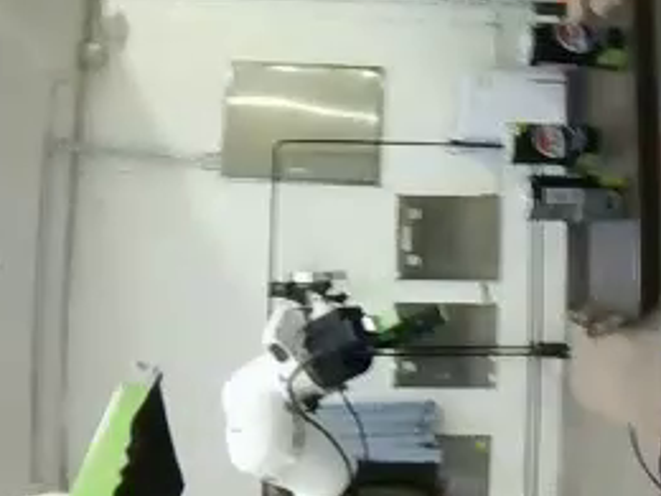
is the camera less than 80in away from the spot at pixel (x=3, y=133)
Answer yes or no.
no
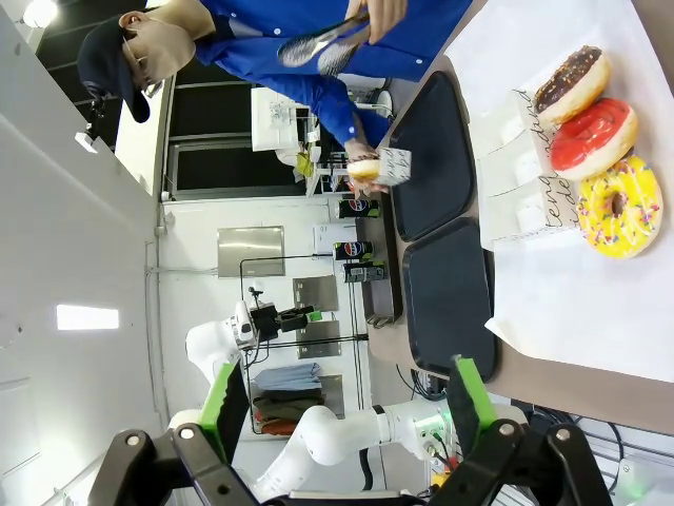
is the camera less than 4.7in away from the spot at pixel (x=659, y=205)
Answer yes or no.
no
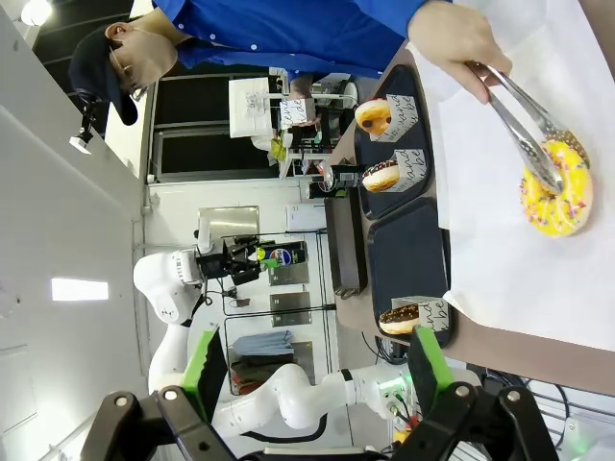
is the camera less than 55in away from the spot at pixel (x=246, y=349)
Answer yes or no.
no
